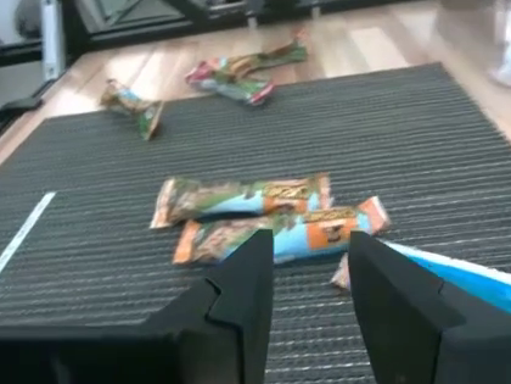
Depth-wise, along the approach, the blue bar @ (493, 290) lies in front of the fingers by six centimetres.
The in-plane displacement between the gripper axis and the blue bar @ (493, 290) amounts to nine centimetres right and six centimetres down.
